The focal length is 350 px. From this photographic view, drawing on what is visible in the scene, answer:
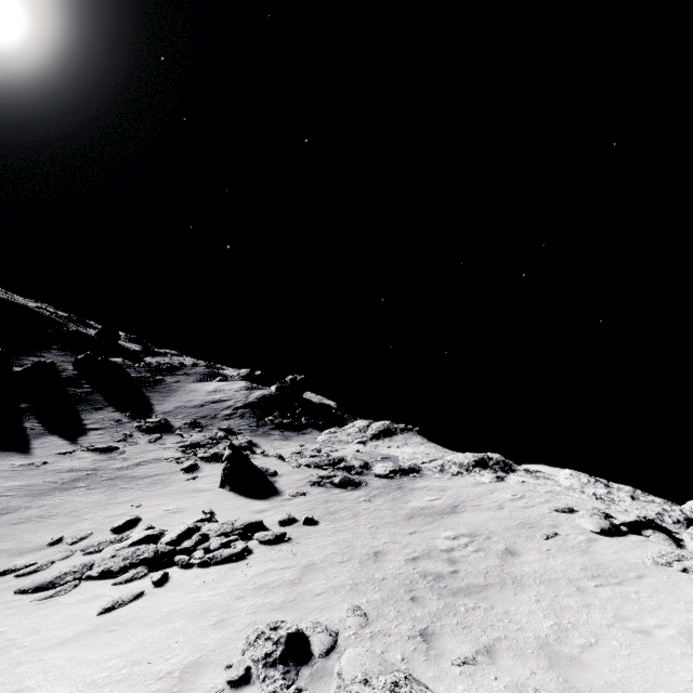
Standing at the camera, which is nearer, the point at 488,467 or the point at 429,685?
the point at 429,685

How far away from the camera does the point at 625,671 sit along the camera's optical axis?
6.03 meters

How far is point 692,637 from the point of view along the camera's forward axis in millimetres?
6887

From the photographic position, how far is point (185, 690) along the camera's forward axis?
18.7 ft

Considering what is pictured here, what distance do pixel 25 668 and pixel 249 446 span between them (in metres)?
20.6

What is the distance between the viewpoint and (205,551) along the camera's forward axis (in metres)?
11.8

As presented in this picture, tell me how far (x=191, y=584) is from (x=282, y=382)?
33.5m

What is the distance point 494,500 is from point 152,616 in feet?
46.8

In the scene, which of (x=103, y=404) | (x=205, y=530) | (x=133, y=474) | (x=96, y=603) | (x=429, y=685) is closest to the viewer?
(x=429, y=685)

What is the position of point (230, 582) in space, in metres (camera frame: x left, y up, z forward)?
(3.16, -6.40, 9.41)

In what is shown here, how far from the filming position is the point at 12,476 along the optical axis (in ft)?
65.6

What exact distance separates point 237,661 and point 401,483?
14561 mm

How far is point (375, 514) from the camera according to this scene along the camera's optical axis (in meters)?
14.7

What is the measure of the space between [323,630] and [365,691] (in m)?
1.81

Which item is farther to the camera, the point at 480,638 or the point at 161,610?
the point at 161,610

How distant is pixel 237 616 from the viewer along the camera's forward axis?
772cm

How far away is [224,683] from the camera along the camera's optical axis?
579 cm

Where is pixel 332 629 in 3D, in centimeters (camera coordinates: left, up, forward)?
(27, -566, 693)

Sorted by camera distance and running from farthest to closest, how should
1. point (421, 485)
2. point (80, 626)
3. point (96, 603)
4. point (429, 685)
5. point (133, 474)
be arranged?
point (133, 474) > point (421, 485) > point (96, 603) > point (80, 626) > point (429, 685)

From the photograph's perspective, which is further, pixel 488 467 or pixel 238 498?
pixel 488 467

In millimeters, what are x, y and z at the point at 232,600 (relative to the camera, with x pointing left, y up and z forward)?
(2777, -6172, 8422)

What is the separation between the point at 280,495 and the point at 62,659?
437 inches

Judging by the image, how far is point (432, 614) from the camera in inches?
298
